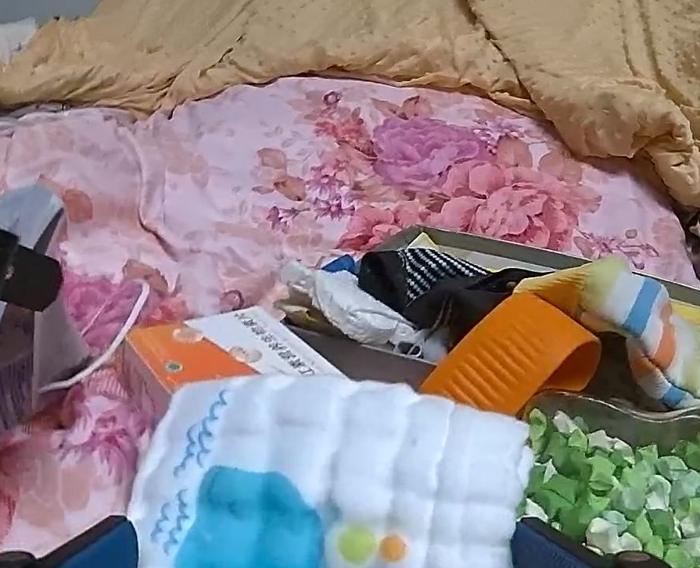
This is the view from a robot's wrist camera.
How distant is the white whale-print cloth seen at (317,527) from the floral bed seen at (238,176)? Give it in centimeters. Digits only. 47.5
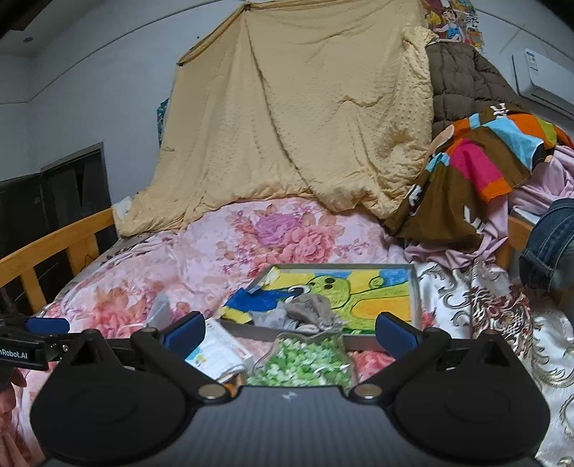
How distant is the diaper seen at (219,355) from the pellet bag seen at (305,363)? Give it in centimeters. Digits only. 12.0
